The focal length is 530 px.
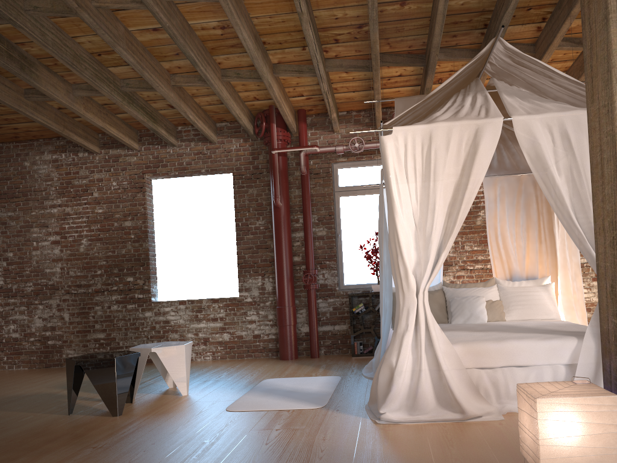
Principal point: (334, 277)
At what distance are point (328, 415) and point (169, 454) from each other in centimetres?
122

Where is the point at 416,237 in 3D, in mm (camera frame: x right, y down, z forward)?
(597, -295, 3891)

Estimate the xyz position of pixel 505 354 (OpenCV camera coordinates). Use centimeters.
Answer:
(125, 56, 389)

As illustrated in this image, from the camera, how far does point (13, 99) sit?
597cm

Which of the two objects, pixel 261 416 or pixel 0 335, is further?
pixel 0 335

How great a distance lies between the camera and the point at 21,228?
786 cm

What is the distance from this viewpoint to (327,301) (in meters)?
7.41

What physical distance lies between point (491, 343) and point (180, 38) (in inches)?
147

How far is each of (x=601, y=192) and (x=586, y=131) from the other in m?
1.71

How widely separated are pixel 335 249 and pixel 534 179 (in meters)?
2.78

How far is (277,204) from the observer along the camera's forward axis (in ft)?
23.1

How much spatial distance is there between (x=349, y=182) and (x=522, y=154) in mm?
2613

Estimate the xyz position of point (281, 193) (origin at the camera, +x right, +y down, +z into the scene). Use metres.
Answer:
(-0.73, -1.13, 7.17)

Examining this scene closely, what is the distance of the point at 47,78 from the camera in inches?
222

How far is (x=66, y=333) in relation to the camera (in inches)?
306

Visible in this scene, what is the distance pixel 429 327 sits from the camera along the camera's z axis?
3802mm

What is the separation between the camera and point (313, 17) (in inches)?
192

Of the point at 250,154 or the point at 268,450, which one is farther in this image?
the point at 250,154

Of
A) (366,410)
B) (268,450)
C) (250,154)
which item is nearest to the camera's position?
(268,450)

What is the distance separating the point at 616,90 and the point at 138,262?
271 inches

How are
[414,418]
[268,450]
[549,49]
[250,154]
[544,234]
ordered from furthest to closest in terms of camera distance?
[250,154] → [544,234] → [549,49] → [414,418] → [268,450]

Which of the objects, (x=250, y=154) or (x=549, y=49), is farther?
(x=250, y=154)

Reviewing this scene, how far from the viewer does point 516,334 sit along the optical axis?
4.19 m
